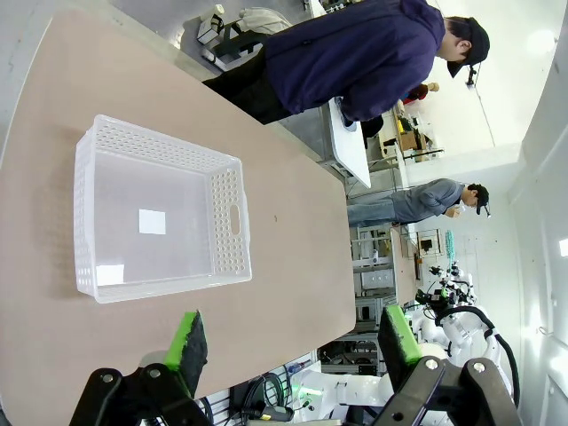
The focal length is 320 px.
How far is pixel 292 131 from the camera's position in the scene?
2.99 meters

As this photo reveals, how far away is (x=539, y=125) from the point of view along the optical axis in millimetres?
2590

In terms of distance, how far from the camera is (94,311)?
347 millimetres

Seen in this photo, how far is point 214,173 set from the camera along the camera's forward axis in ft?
1.89

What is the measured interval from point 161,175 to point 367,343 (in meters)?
2.88

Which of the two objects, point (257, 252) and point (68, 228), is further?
point (257, 252)

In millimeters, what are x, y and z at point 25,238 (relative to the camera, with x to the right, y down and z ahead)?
(-294, 24, 281)

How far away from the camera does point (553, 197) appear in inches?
99.40

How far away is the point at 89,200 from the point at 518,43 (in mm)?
4329

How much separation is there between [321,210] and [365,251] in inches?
93.96

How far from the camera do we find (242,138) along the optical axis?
2.293ft

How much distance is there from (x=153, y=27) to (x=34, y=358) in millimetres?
1823

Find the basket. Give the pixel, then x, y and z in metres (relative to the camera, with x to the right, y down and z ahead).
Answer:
(222, 191), at (-0.110, -0.047, 0.567)

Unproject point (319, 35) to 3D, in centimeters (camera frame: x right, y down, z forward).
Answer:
(11.9, -59.7, 93.7)

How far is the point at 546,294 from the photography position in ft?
8.90

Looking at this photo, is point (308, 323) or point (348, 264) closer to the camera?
point (308, 323)

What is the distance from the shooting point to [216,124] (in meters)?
0.62

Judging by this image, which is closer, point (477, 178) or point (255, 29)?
point (255, 29)
